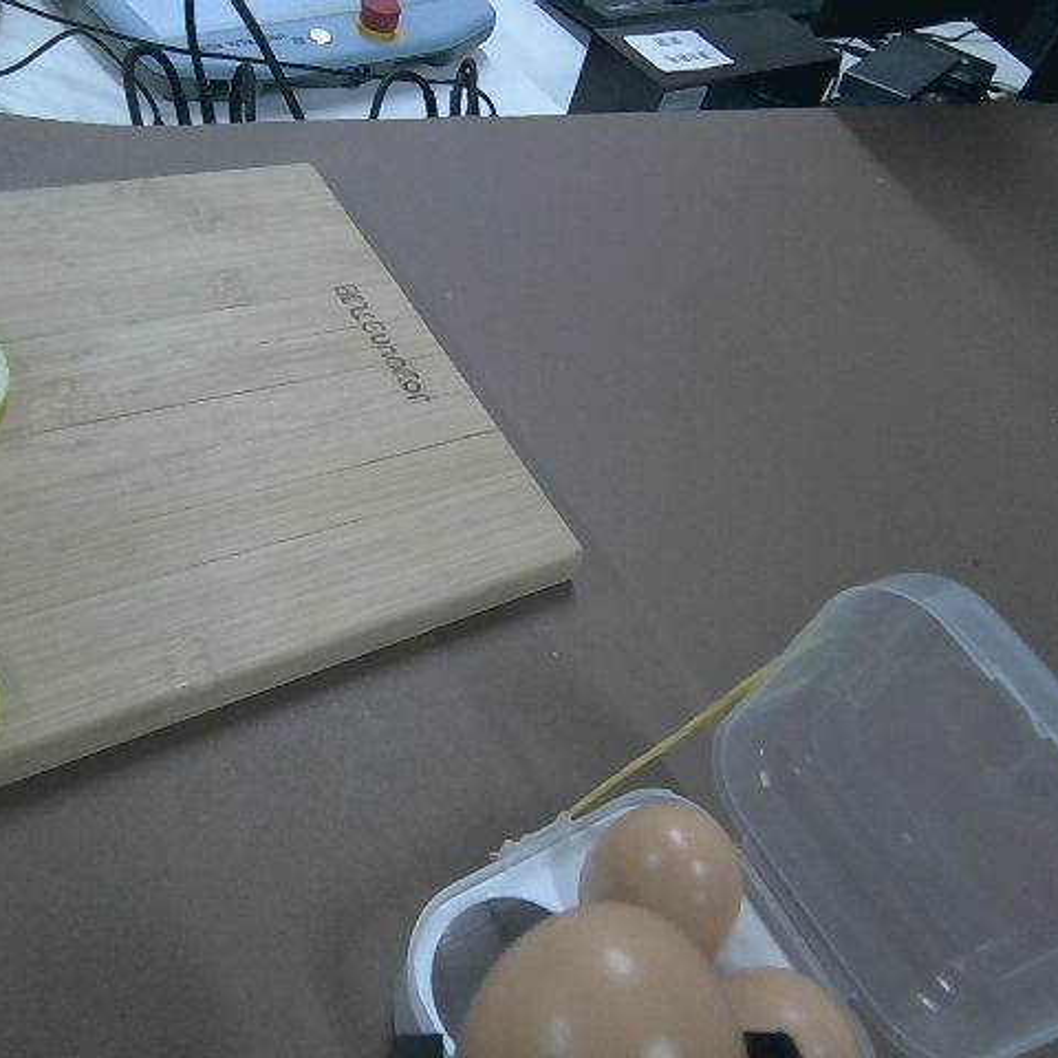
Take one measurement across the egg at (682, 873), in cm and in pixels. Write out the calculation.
Real size: about 3.8 cm
Endpoints: (602, 838), (741, 899)
Size in the image = sqrt((741 - 602)^2 + (899 - 838)^2) = 152 px
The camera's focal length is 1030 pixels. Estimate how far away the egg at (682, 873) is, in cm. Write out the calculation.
Depth = focal length * real size / size in the image = 1030 * 3.8 / 152 = 25.8 cm
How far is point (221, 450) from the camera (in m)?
0.355
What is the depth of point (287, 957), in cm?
27.5
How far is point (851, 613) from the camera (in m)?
0.247
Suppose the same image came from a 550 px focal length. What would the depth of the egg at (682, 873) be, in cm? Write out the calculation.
Depth = focal length * real size / size in the image = 550 * 3.8 / 152 = 13.8 cm
